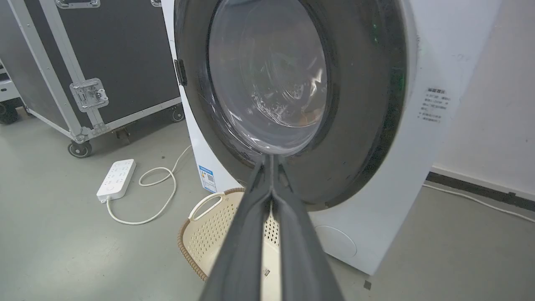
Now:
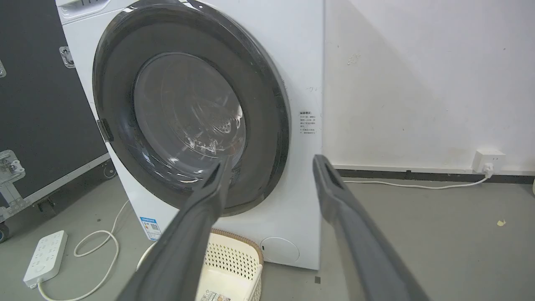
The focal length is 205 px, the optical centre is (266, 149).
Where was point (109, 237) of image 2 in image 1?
[169, 175]
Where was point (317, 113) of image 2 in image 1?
[455, 95]
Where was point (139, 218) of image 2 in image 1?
[198, 166]
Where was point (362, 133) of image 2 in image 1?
[467, 133]
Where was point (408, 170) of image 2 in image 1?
[511, 192]
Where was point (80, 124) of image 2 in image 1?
[159, 64]
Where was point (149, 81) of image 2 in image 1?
[233, 21]
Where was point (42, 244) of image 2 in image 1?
[115, 167]
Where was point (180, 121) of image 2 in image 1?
[258, 75]
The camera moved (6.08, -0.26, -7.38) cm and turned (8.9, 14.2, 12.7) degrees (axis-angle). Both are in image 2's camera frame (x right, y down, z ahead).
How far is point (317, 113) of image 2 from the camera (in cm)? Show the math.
Same point in image 1: (455, 95)
Lens distortion: too large to triangulate
Depth ~ 39.1 cm
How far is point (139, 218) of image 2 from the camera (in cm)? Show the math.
Same point in image 1: (198, 166)
Lens distortion: small
With the camera's turn undone = (198, 166) rotated by (-8.9, -14.2, -12.7) degrees = (142, 226)
Parallax in y = 226 - 218 = 8 px, too small to triangulate
Depth ~ 69.9 cm
